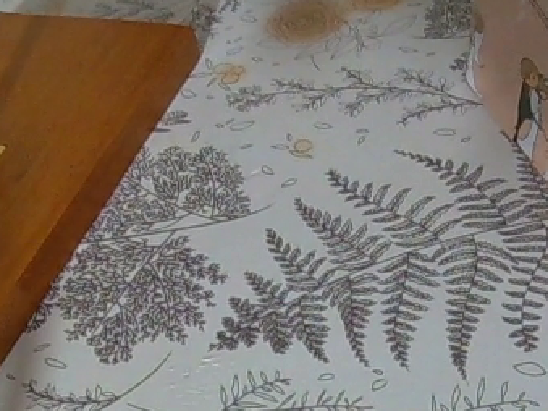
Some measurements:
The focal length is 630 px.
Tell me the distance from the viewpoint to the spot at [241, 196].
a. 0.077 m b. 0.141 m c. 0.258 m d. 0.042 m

c

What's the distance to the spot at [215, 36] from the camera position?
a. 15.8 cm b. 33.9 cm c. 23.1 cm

b

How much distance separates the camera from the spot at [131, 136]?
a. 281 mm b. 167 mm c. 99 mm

a

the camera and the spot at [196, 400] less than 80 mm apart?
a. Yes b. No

b

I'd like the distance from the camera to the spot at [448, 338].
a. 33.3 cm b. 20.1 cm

b

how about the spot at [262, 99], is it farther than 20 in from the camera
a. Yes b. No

b

